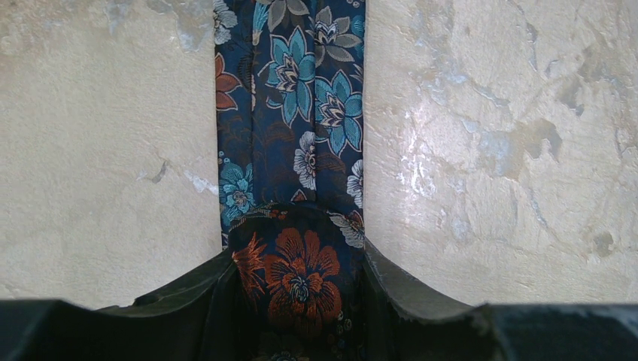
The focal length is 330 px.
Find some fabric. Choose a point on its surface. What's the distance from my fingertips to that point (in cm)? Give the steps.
Where the fingertips would meet: at (307, 235), depth ≈ 14.8 cm
Fabric: at (289, 49), depth ≈ 15.1 cm
Forward = object depth − fingertip depth = 15.1 − 14.8 = 0.3 cm
Right of the fingertips ≈ -0.9 cm
Down from the fingertips ≈ -8.6 cm
Distance = √(forward² + right² + down²) = √(0.3² + (-0.9)² + (-8.6)²) = 8.7 cm
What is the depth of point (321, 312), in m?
0.097
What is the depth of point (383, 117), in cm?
16.6
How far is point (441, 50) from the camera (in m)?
0.171
